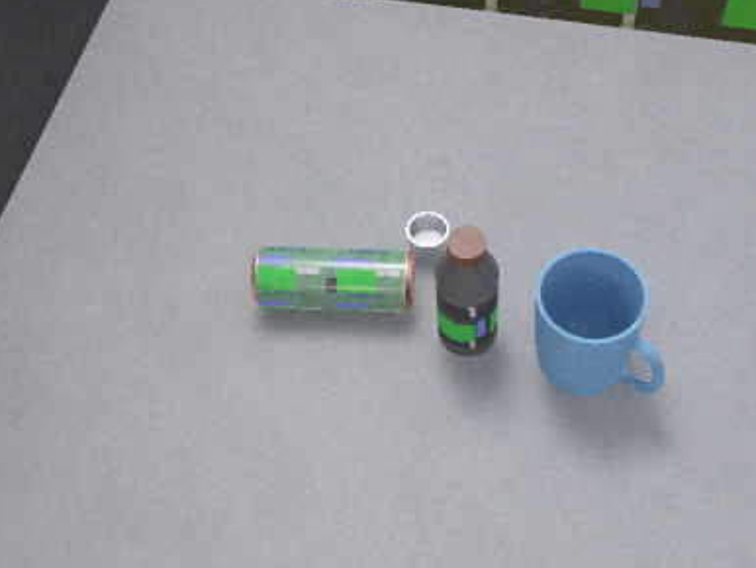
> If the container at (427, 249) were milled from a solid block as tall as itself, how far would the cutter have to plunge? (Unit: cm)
~2.3 centimeters
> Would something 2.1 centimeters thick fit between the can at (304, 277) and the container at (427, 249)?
no
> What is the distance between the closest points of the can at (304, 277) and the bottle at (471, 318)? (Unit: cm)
~2.3 centimeters
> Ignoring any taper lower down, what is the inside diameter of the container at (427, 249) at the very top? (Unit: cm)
~3.3 centimeters
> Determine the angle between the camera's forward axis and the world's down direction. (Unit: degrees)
~32°
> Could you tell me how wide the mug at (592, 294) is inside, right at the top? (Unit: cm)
~7.9 centimeters
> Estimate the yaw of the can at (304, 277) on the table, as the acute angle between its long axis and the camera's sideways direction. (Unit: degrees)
~5°
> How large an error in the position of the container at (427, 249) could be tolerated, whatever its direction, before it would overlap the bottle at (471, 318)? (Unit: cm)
~4.7 centimeters
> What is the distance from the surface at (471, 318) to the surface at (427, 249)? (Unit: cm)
~10.6 centimeters
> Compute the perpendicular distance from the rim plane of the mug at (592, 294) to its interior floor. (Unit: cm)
~9.5 centimeters
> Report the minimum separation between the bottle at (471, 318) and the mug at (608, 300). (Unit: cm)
~3.1 centimeters
